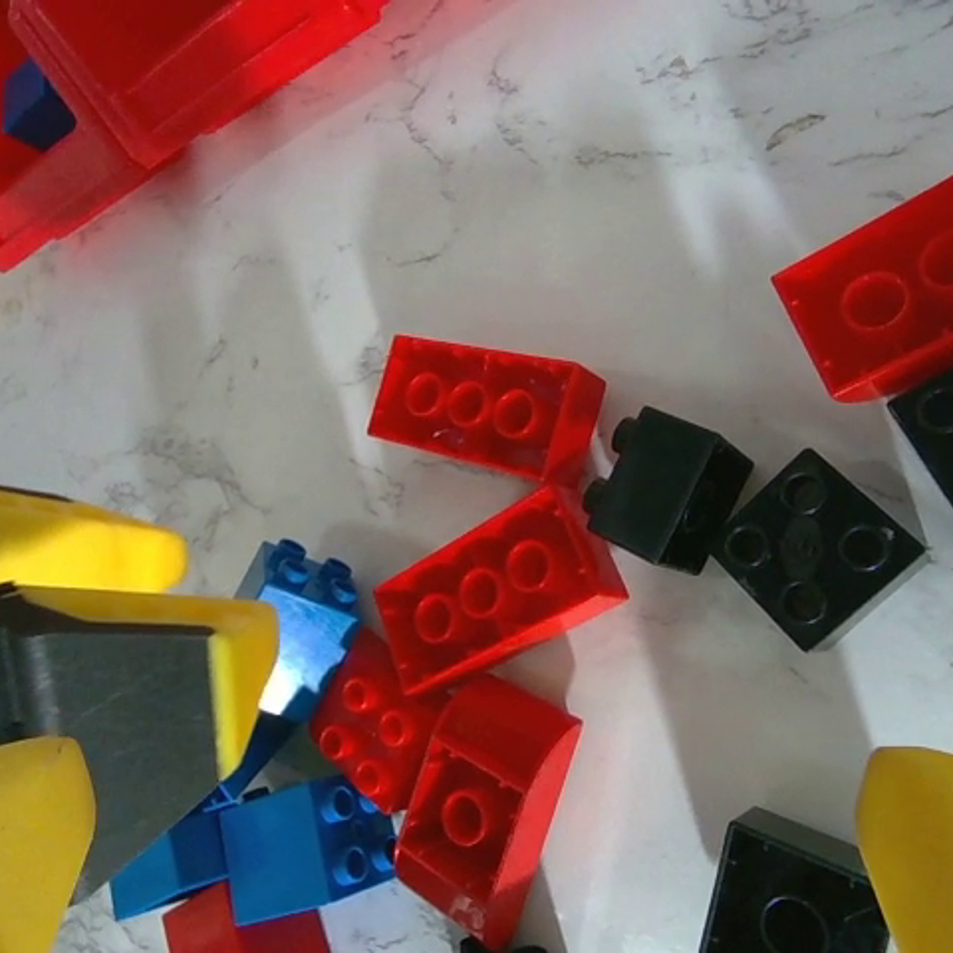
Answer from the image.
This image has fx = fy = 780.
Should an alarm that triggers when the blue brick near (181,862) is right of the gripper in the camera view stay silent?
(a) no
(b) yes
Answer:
b
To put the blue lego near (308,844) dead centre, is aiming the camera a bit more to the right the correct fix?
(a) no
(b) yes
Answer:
a
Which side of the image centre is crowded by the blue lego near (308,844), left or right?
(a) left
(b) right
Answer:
a
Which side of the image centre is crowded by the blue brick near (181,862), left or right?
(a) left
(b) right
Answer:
a
